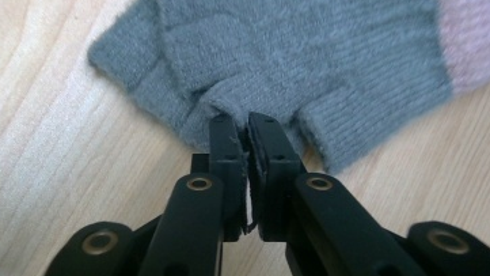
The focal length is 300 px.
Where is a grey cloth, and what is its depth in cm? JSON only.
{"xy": [310, 52], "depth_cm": 10.8}
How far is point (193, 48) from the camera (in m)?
0.101
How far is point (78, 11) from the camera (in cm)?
11.7
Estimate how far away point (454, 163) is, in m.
0.129
